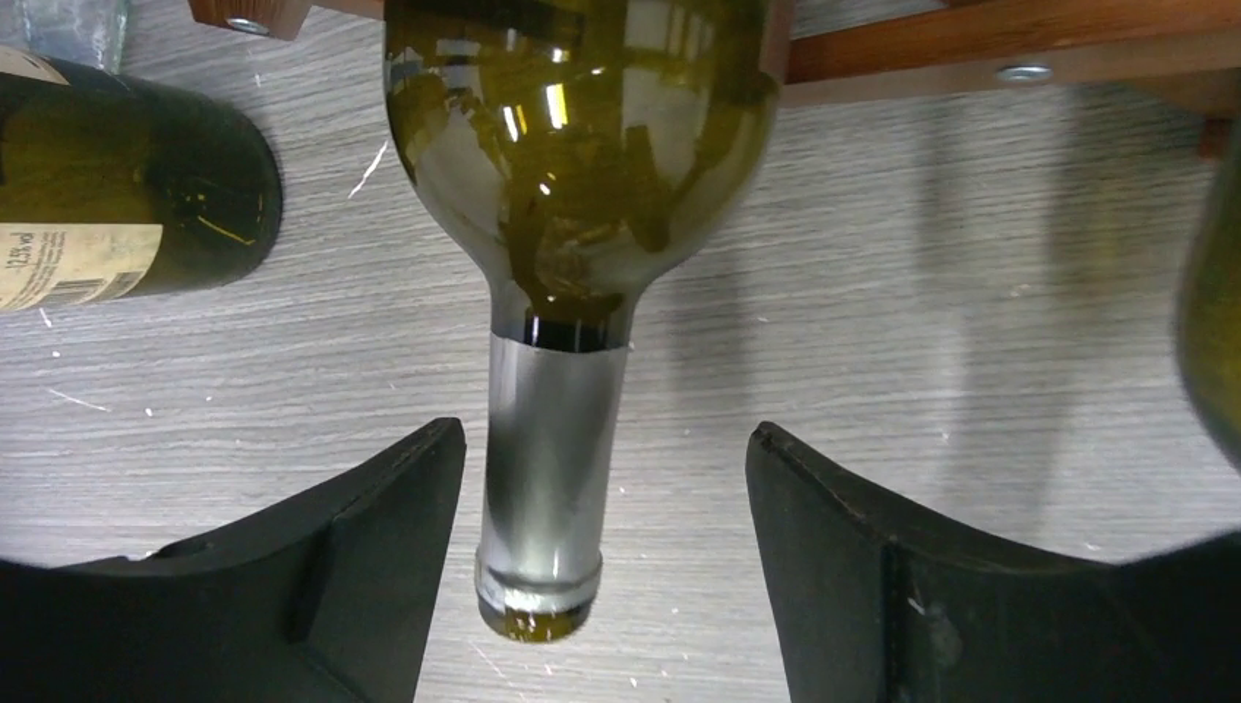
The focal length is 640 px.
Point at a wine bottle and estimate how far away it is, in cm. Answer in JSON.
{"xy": [139, 175], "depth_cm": 18.5}
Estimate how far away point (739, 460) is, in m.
0.213
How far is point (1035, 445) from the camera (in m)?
0.188
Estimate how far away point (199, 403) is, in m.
0.272
